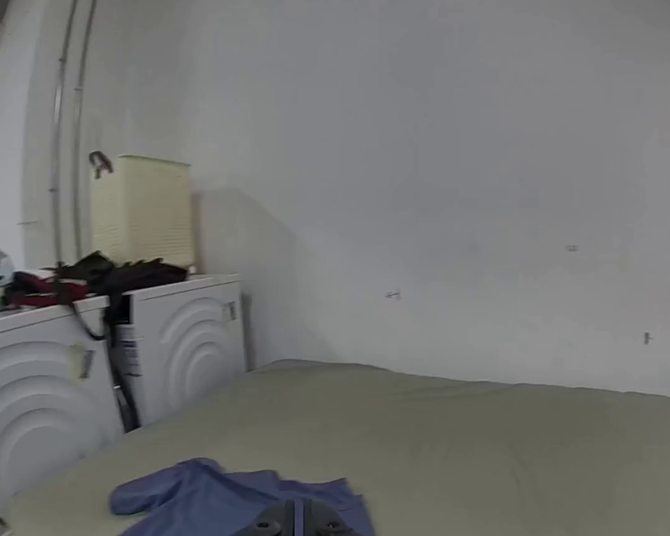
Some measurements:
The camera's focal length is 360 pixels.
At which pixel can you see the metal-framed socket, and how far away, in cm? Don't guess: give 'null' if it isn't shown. null
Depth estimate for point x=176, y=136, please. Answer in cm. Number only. 166.9
